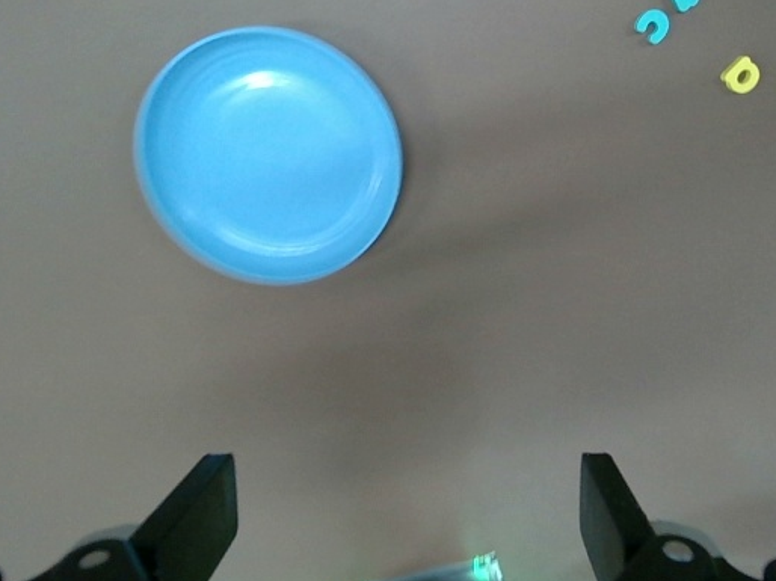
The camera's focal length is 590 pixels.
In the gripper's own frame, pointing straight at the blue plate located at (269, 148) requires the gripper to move up.
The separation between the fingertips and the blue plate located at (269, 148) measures 0.348 metres.
